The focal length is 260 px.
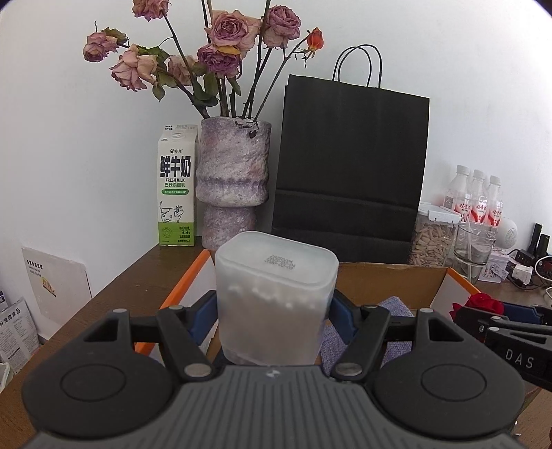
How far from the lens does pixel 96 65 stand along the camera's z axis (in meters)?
0.46

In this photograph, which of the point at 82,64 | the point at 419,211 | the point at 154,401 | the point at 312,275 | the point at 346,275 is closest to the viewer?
the point at 154,401

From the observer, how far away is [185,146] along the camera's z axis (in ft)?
1.41

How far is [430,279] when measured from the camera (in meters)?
0.30

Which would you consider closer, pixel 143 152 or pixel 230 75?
pixel 230 75

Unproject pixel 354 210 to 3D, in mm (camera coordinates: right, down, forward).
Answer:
(135, -34, 421)

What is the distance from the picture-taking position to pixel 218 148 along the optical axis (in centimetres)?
39.3

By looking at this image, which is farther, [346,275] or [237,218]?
[237,218]

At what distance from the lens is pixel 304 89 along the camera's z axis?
1.243 ft

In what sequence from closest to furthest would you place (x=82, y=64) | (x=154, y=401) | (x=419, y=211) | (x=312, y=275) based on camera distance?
1. (x=154, y=401)
2. (x=312, y=275)
3. (x=419, y=211)
4. (x=82, y=64)

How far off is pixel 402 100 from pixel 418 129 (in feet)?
0.19

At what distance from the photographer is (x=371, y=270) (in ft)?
0.98

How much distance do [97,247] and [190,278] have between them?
57.0 centimetres

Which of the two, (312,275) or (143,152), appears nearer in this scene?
(312,275)

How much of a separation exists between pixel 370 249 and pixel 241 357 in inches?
13.99

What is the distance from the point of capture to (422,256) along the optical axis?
1.442 ft

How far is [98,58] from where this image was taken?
0.987ft

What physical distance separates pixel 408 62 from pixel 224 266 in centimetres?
58.7

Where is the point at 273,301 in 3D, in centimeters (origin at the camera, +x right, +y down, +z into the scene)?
(0.0, 3.3, 11.7)

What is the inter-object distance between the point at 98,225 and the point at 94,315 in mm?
447

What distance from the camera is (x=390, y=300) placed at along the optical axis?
254 mm

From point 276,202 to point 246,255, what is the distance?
0.30 m

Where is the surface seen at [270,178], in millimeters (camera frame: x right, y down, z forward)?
(-6, -97, 465)
